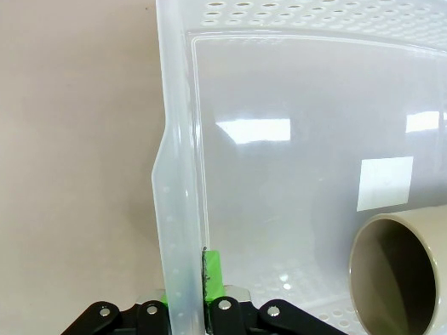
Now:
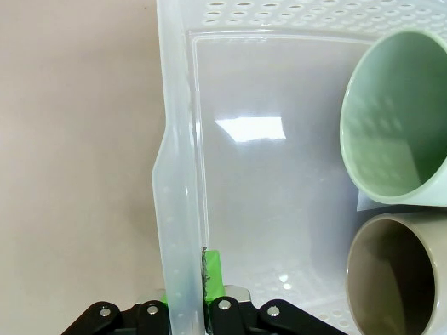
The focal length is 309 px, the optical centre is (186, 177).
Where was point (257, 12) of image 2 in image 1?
[256, 12]
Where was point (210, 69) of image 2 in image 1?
[209, 69]
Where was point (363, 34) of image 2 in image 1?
[362, 34]
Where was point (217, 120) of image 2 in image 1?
[217, 121]
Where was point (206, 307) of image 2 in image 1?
on the gripper
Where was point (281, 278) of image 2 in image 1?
[281, 278]
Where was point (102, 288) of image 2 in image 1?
[102, 288]
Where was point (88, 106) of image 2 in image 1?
[87, 107]
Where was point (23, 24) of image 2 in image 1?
[22, 25]
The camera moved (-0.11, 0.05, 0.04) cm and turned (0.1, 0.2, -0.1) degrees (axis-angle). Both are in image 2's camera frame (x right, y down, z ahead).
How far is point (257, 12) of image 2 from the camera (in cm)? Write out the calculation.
Match in image 1: (256, 12)
Lens distortion: too large to triangulate
Estimated depth ≈ 13.7 cm
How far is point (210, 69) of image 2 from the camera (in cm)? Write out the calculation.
Match in image 1: (209, 69)
Lens distortion: too large to triangulate
Estimated depth ≈ 17.3 cm
